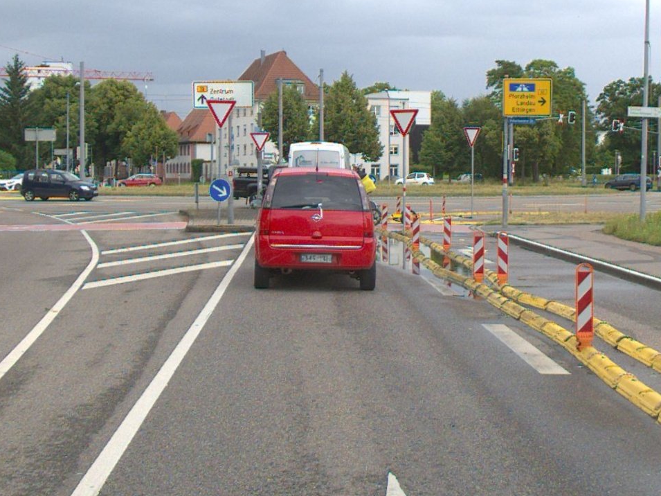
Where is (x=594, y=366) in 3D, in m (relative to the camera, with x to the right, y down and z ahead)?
(2.16, 0.92, 9.14)

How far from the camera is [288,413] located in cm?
718

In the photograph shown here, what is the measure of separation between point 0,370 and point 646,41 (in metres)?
23.9

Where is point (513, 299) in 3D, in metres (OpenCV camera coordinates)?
(2.18, 0.58, 13.31)

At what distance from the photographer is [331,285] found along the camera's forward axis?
1562 centimetres

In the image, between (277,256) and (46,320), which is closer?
(46,320)

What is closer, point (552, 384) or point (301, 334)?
point (552, 384)

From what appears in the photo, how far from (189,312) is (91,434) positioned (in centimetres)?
586

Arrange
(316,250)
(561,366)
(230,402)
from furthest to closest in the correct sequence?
1. (316,250)
2. (561,366)
3. (230,402)

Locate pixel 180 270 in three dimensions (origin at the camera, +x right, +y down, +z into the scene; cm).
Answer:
(-236, 34, 1780)

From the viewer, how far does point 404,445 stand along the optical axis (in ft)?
21.3

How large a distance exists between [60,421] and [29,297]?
7695 mm

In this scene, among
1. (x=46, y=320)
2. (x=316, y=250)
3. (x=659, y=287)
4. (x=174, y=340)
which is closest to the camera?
(x=174, y=340)

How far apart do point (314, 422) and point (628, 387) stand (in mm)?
2532

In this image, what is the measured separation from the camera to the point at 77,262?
67.1 ft

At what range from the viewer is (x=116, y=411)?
7319 mm

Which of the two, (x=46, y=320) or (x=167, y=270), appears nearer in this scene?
(x=46, y=320)

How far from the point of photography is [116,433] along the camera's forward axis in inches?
261

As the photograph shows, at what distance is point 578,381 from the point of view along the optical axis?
8.83m

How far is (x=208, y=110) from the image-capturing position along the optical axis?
29.4 meters

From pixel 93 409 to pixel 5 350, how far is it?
9.55 ft

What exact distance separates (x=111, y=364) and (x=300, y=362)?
1.52 metres

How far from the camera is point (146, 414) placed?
7.10 metres
